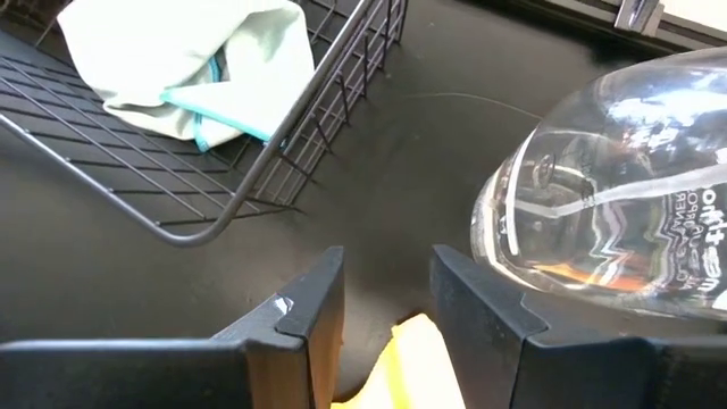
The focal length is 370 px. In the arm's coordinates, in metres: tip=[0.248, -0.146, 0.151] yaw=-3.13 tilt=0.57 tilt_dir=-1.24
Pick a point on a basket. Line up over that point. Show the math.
Basket: pixel (82, 140)
Spot straight below the gripper: (421, 267)
Error right in the picture ≈ -0.183 m
Error up in the picture ≈ 0.070 m
Picture right, in the arm's axes = (cos(yaw), sin(yaw)) = (cos(-3.13), sin(-3.13)) = (-1.000, -0.012)
Picture up, in the arm's axes = (-sin(yaw), cos(yaw)) = (0.012, -1.000)
Move = error right * picture right + error up * picture up = -0.183 * (-1.000, -0.012) + 0.070 * (0.012, -1.000) = (0.184, -0.068) m
New position = tip + move = (0.248, -0.146) + (0.184, -0.068) = (0.432, -0.214) m
Length of the move = sqrt(0.184^2 + (-0.068)^2) = 0.196 m
Lined up before moving (within 0.02 m)? 0.196 >= 0.02, so no
